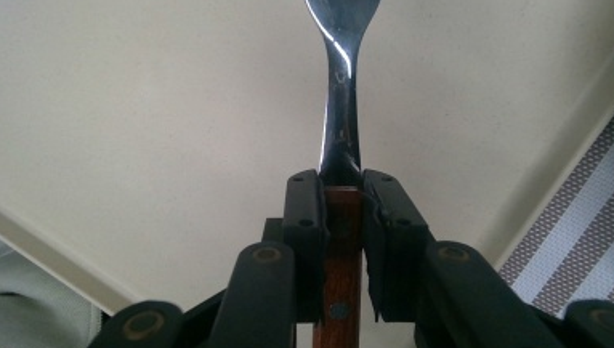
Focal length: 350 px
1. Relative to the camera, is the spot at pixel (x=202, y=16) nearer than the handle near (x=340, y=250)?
no
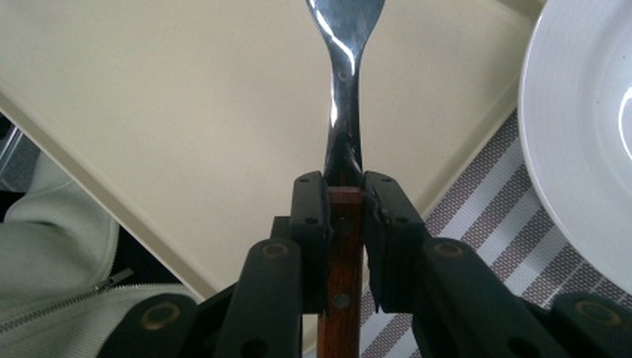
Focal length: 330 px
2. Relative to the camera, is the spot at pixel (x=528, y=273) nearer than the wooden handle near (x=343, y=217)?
no
